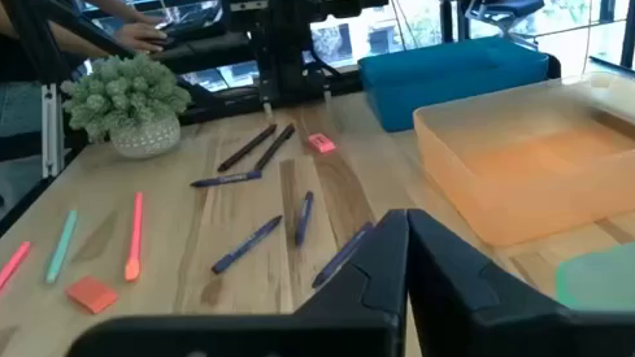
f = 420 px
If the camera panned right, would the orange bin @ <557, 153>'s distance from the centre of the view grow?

no

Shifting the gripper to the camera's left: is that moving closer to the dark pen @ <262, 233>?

yes

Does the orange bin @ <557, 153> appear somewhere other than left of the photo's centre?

yes

